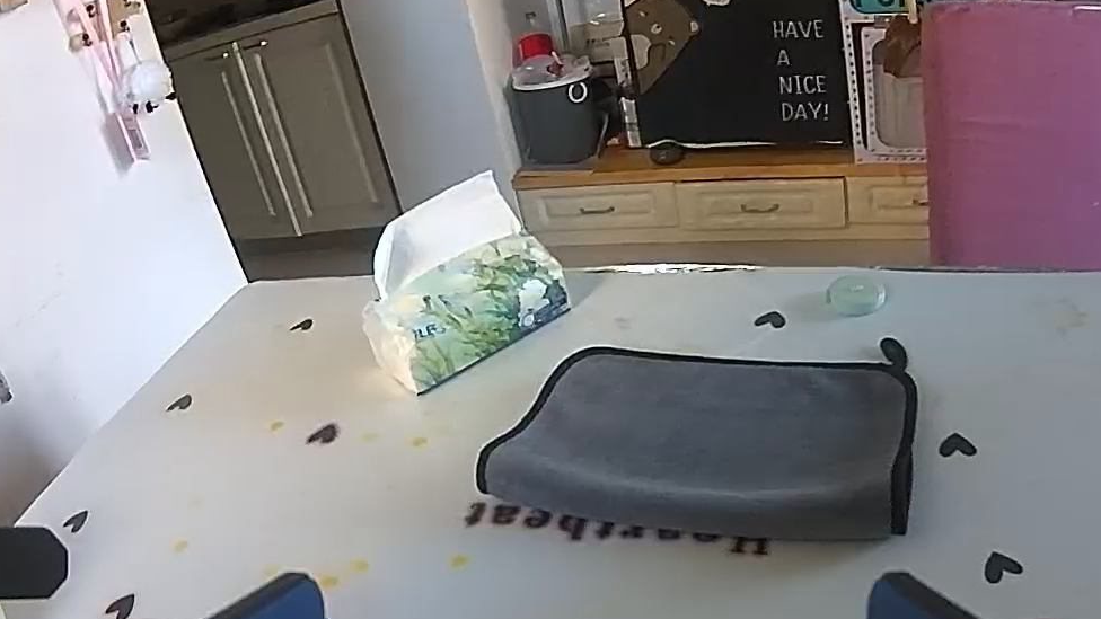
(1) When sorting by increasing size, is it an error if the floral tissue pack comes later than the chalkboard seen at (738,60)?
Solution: yes
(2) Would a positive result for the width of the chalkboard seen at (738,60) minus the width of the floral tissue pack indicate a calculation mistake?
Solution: no
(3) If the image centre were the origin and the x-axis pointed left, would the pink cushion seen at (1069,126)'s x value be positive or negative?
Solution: negative
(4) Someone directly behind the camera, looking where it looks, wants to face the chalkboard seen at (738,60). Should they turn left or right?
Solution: right
